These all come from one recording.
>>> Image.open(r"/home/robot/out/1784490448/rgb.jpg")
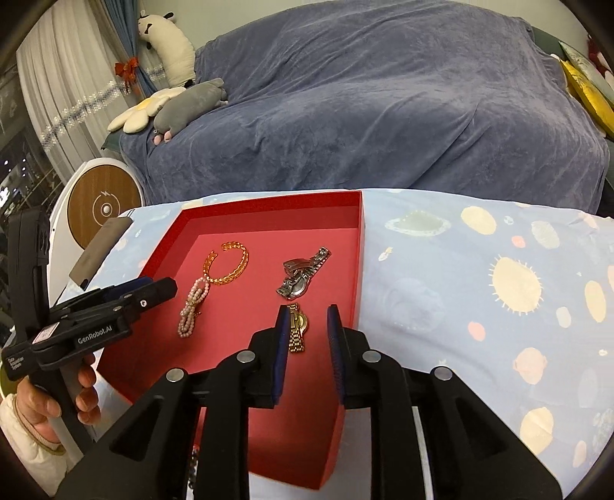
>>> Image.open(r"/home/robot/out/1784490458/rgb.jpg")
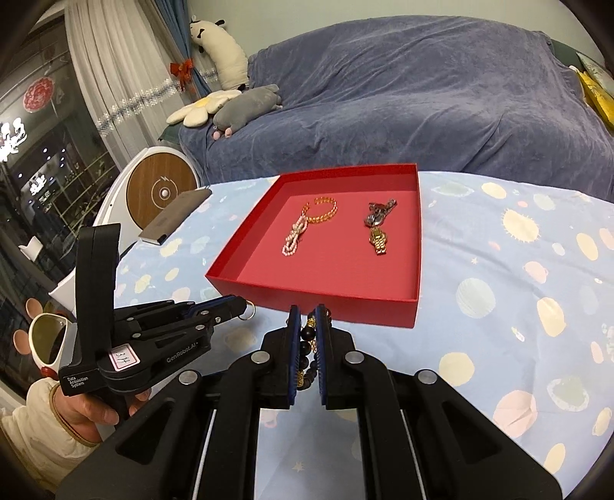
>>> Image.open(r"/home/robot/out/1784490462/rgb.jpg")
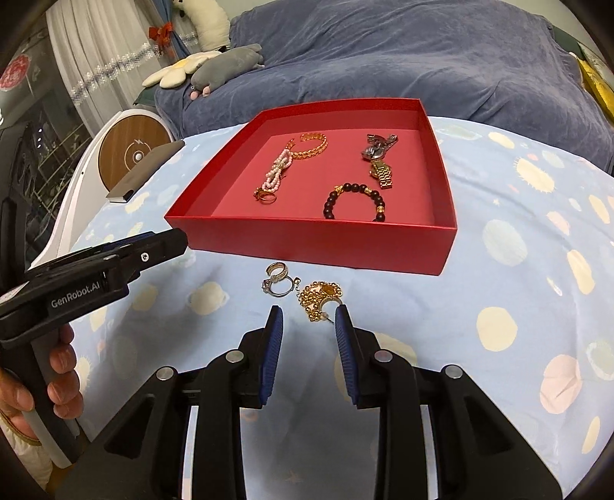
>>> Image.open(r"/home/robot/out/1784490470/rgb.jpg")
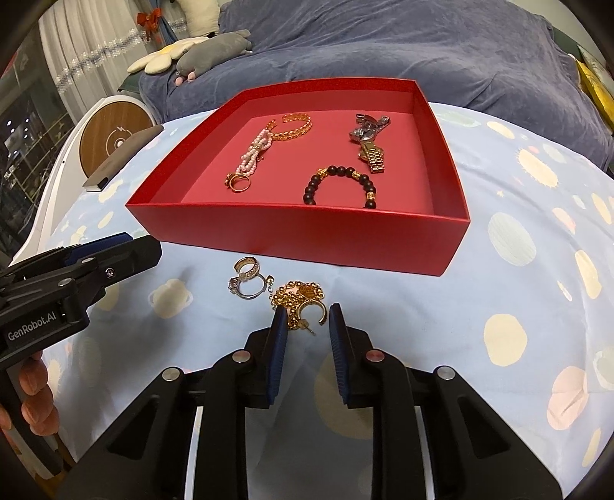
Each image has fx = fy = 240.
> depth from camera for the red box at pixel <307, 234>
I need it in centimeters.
12.8 centimetres
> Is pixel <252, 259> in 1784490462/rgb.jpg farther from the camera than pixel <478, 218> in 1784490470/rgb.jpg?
Yes
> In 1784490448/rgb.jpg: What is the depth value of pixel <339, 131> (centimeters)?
63.1 centimetres
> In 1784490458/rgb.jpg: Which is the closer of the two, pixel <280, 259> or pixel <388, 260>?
Pixel <388, 260>
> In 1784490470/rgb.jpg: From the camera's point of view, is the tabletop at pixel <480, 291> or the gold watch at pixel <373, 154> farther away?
The gold watch
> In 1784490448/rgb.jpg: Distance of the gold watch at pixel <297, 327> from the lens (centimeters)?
18.5 centimetres
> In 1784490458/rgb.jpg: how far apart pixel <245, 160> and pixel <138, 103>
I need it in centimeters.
99.6 centimetres
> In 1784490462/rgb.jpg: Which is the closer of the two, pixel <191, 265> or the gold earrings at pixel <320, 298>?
The gold earrings at pixel <320, 298>
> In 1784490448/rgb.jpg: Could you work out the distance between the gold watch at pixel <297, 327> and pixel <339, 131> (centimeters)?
61.5 centimetres
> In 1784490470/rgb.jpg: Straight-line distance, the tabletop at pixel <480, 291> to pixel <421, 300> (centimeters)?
4.1 centimetres
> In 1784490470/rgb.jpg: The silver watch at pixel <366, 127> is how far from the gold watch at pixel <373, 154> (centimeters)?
6.1 centimetres
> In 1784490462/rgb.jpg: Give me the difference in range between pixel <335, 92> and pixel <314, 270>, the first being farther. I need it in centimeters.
50.1 centimetres
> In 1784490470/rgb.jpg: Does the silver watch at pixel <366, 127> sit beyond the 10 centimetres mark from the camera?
Yes
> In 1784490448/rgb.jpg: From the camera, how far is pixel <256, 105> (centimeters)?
82.6 centimetres
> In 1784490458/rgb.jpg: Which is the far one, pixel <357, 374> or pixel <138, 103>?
Pixel <138, 103>
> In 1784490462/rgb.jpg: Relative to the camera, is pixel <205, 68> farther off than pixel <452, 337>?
Yes
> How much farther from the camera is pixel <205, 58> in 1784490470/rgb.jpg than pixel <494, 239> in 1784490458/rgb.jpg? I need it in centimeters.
54.9 centimetres
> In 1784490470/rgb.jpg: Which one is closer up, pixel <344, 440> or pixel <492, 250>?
Pixel <344, 440>
